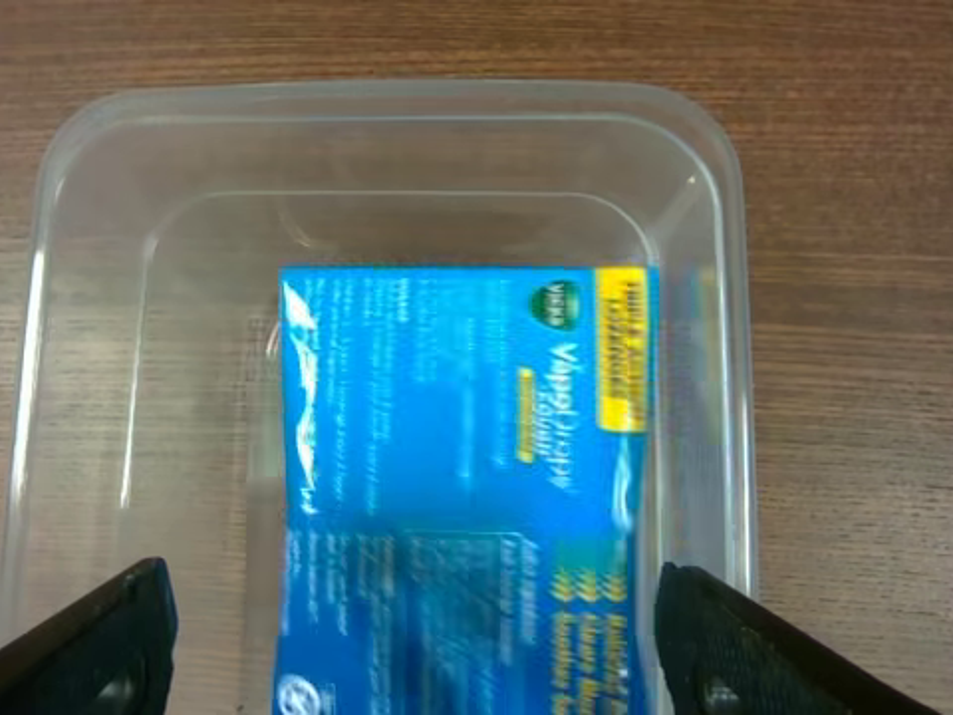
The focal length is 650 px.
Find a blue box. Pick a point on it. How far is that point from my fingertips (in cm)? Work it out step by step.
Where the fingertips would meet: at (429, 591), depth ≈ 9.5 cm
Blue box: at (467, 497), depth ≈ 13.2 cm
Ahead = object depth − fingertip depth = 13.2 − 9.5 = 3.7 cm
Right of the fingertips ≈ 0.8 cm
Down from the fingertips ≈ -0.6 cm
Total distance = √(ahead² + right² + down²) = √(3.7² + 0.8² + (-0.6)²) = 3.8 cm
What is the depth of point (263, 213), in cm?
22.4
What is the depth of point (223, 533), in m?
0.21
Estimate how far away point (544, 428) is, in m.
0.13
